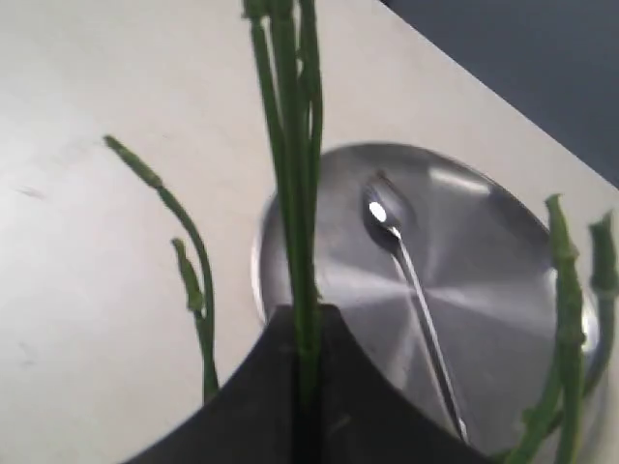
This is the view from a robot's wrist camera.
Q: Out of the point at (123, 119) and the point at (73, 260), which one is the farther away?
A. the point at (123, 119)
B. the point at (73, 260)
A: A
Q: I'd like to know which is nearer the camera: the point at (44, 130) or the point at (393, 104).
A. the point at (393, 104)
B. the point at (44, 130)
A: B
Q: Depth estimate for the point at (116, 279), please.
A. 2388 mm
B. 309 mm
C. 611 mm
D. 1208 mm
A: B
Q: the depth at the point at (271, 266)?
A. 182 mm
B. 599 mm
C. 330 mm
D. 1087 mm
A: C
